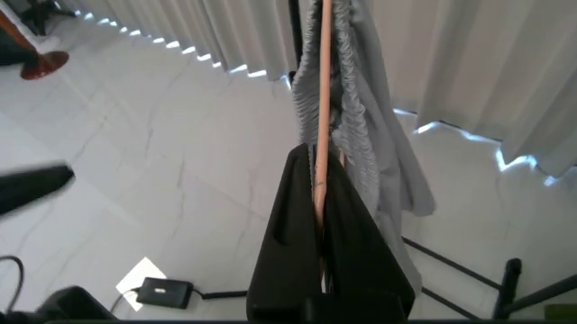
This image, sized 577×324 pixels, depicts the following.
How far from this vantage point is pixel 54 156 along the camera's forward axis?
71.19 inches

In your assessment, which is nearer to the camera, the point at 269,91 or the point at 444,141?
the point at 444,141

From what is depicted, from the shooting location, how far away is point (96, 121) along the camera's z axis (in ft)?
6.404

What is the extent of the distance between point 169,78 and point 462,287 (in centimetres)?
208.7

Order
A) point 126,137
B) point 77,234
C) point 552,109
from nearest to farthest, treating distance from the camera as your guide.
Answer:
point 552,109 → point 77,234 → point 126,137

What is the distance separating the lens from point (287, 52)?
1694 millimetres

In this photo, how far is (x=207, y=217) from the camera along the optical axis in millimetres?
1398

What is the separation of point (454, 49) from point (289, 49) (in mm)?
836

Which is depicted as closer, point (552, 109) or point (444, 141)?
point (552, 109)

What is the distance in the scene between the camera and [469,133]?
1447 mm

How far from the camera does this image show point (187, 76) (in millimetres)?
2066

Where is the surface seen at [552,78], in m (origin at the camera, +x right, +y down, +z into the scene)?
(0.974, -0.306, 1.067)

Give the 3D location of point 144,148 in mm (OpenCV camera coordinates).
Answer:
(-835, -79, 1727)

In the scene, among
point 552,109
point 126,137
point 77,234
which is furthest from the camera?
point 126,137

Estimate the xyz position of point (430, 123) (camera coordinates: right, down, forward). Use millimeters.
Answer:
(741, -198, 1507)

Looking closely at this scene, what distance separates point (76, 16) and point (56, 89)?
123.6 cm

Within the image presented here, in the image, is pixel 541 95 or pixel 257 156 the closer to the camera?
pixel 541 95

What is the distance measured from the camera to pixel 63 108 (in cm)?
209.8

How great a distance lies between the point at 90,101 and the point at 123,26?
0.960 m

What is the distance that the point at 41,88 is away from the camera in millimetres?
2305

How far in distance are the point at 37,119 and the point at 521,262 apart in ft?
9.524

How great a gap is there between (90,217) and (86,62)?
1589mm

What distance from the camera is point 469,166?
4.423 feet
